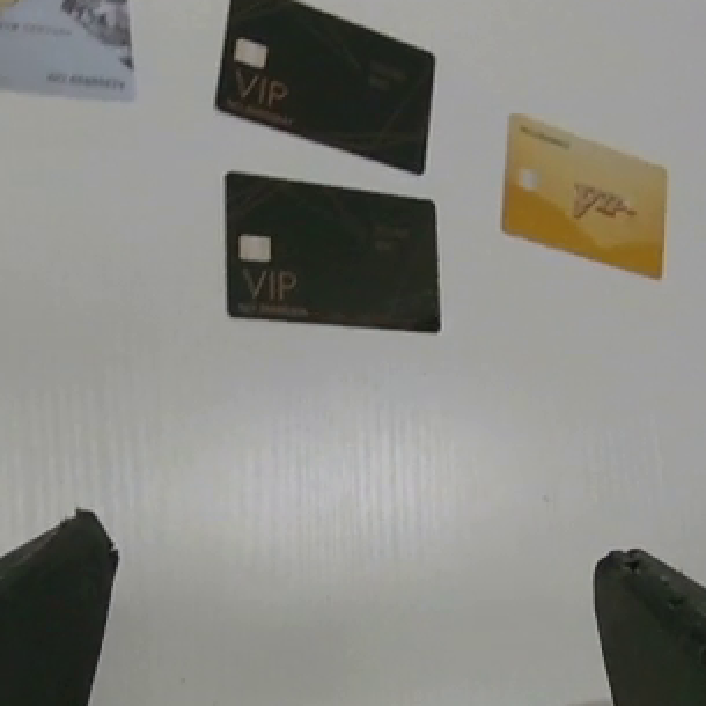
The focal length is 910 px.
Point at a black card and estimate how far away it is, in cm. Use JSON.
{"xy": [311, 75], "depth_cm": 34.2}
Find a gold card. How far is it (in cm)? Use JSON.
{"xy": [582, 197], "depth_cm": 39.1}
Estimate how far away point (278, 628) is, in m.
0.313
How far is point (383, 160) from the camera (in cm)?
35.1
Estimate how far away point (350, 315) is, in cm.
33.8
